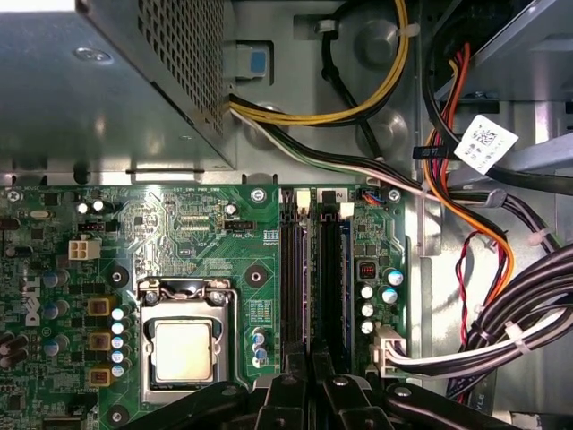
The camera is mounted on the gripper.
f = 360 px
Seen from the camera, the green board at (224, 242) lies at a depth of 189 mm.
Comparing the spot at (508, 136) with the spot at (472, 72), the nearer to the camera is the spot at (508, 136).
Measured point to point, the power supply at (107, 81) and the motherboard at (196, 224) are 121 mm apart.
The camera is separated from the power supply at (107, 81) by 74 mm.
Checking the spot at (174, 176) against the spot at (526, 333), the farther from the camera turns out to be the spot at (174, 176).
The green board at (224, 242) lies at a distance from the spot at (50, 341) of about 104 mm.
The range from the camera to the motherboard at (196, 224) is 190 mm.
